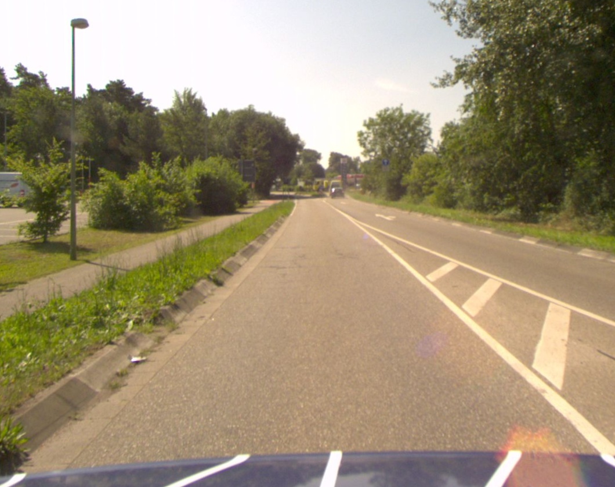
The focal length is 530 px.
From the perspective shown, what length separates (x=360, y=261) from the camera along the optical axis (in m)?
11.6

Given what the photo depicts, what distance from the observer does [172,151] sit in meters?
78.2

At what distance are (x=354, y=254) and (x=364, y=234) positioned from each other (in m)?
5.27

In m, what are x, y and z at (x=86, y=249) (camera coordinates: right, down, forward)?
(-6.85, 0.13, 17.15)

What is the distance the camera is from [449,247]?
1383cm

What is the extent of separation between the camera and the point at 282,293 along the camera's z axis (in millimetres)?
8523

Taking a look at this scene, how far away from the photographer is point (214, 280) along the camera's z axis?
8855 millimetres

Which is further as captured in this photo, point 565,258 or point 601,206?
point 601,206

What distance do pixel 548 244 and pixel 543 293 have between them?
6419mm

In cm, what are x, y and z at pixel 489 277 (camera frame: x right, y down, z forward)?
(330, 59, 940)

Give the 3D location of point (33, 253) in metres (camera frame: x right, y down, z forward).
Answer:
(-7.67, 0.22, 15.56)

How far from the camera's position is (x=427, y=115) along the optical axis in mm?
55975

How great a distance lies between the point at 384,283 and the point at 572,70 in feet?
37.5

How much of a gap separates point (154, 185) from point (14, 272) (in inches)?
476

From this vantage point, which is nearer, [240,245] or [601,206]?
[240,245]

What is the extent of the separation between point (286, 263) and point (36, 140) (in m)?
62.7

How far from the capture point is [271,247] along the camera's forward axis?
15107mm

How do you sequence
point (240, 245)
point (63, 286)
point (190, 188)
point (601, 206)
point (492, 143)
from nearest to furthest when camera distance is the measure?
point (63, 286) < point (240, 245) < point (601, 206) < point (492, 143) < point (190, 188)

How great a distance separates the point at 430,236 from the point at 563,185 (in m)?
7.52

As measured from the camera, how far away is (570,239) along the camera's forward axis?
14.6m

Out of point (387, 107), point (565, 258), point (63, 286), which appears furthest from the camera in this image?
point (387, 107)

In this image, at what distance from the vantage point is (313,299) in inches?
312

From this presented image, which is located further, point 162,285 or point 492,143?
point 492,143
